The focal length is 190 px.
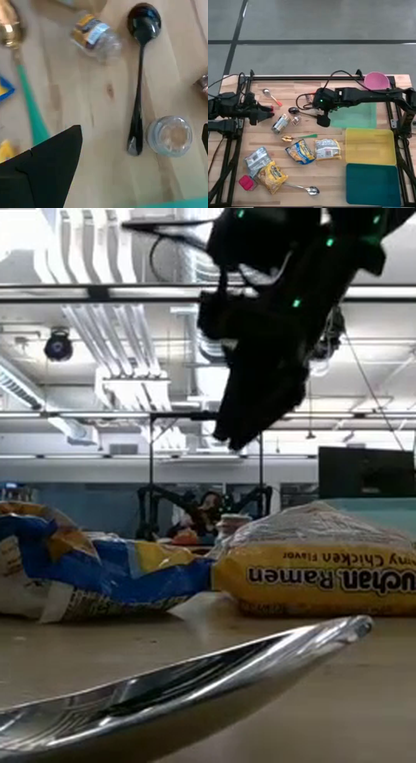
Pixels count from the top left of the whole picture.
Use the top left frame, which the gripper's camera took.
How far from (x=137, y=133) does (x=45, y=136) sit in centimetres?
10.9

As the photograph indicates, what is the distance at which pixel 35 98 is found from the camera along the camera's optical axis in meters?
0.241

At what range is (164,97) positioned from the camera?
0.231 metres

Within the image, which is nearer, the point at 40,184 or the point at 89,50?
the point at 40,184

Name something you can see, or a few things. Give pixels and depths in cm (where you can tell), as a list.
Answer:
- black spoon [140, 23]: 23.3 cm
- small clear-lidded jar [170, 136]

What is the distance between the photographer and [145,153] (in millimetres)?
221

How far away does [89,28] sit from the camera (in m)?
0.206

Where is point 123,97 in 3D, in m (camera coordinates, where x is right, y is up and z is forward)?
(0.025, 0.008, 0.234)

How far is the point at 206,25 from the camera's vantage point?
24.3 centimetres

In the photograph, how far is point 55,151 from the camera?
0.078 metres

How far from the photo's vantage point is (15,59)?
0.250 metres

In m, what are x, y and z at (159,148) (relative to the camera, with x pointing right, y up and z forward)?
(0.053, -0.043, 0.175)

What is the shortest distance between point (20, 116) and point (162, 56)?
0.191 meters

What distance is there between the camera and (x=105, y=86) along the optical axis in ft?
0.780

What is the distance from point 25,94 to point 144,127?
5.88 inches

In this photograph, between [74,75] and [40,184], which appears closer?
[40,184]

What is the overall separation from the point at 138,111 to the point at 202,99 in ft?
0.277

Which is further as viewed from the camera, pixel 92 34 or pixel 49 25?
pixel 49 25
